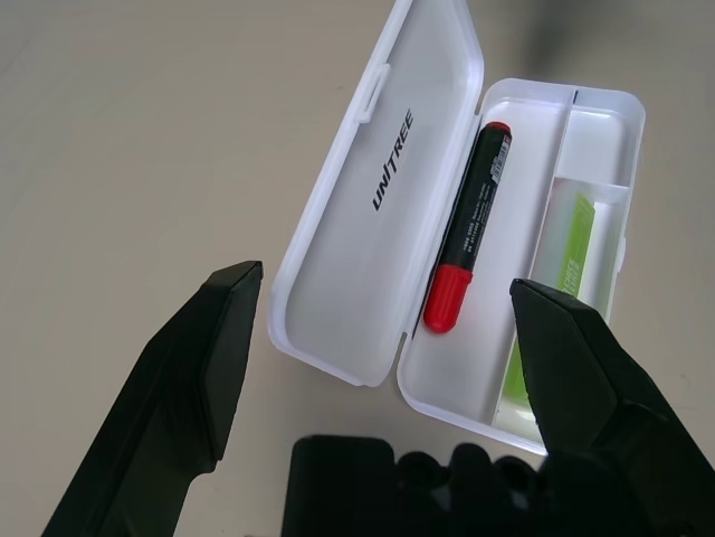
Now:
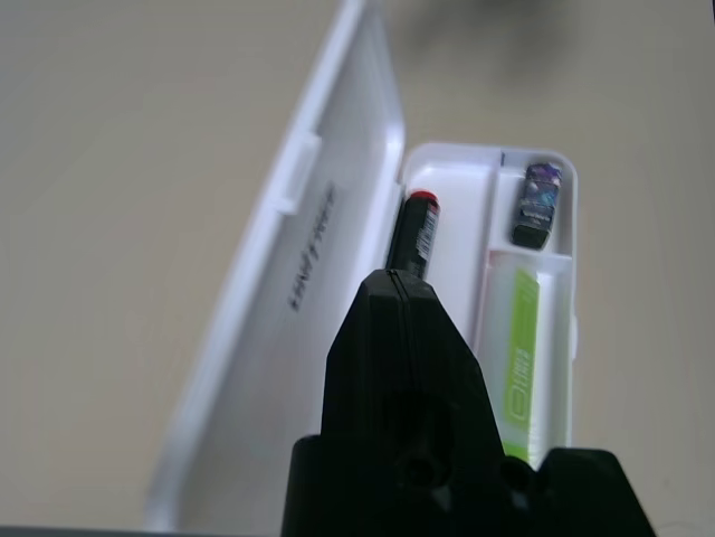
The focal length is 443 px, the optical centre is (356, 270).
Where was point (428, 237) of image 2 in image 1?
[500, 164]
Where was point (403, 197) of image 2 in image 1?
[479, 127]
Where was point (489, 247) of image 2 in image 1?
[555, 175]
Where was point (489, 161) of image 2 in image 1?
[563, 98]
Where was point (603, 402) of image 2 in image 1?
[639, 308]
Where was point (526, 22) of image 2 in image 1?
out of view
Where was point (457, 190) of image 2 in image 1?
[530, 123]
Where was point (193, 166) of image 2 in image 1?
[289, 90]
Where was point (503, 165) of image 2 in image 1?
[575, 102]
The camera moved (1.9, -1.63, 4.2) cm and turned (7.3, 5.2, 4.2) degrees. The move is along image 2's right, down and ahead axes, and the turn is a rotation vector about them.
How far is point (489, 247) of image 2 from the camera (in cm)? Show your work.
In image 1: (555, 175)
Lens distortion: small
Without the rotation = (555, 175) rotated by (-7.3, -5.2, -4.2) degrees = (500, 223)
Disparity in y = 223 - 247 = -24 px
Pixels from centre = 223 - 270 = -47 px
Depth = (focal length · move down - pixels from centre · move ahead) / disparity = (443 · (-1.63) - (-47) · 4.2) / (-24) = (-722.09 - (-197.4)) / (-24) = -524.69 / (-24) = 21.9 cm
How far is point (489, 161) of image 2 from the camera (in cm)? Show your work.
In image 1: (563, 98)
Lens distortion: small
Without the rotation = (563, 98) rotated by (-7.3, -5.2, -4.2) degrees = (499, 153)
Disparity in x = 499 - 489 = 10 px
Pixels from centre = 499 - 356 = 143 px
Depth = (focal length · move right - pixels from centre · move ahead) / disparity = (443 · 1.9 - 143 · 4.2) / 10 = (841.7 - 600.6) / 10 = 241.1 / 10 = 24.1 cm
